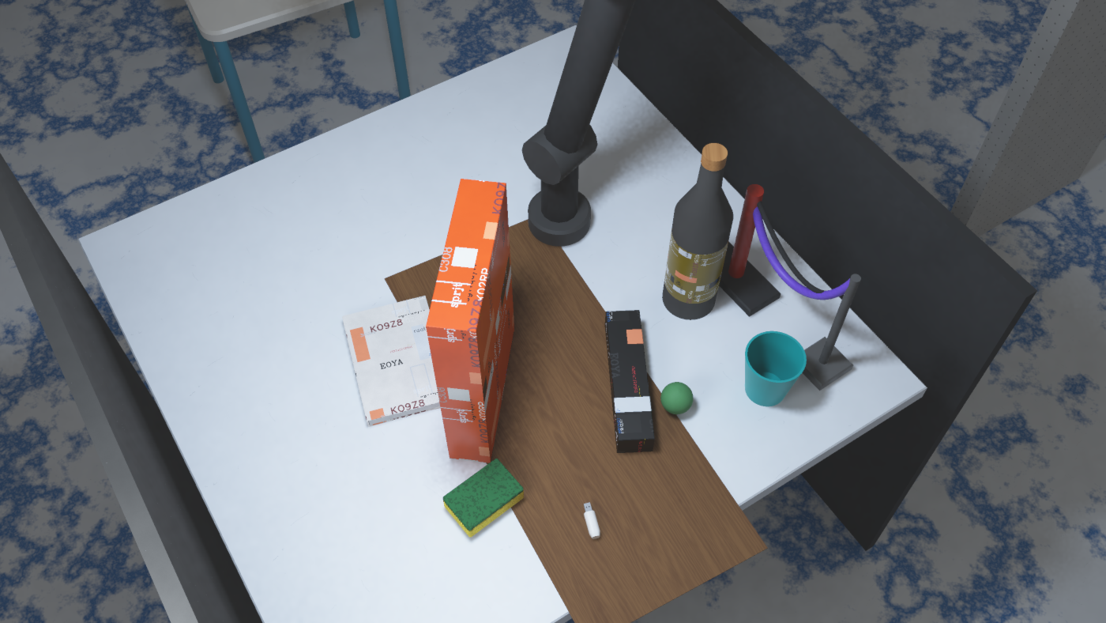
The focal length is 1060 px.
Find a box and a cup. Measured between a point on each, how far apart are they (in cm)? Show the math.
Box: at (629, 382), depth ≈ 139.0 cm
Cup: at (773, 364), depth ≈ 142.4 cm
Gap across the image ≈ 19.8 cm
Depth gap = 142.4 − 139.0 = 3.4 cm
Straight-line distance = √(gap across the image² + depth gap²) = √(19.8² + 3.4²) = 20.1 cm
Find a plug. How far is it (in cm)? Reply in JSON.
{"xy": [591, 521], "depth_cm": 130.5}
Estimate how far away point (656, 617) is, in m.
1.956
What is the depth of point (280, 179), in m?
1.642
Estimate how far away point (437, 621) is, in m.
1.248
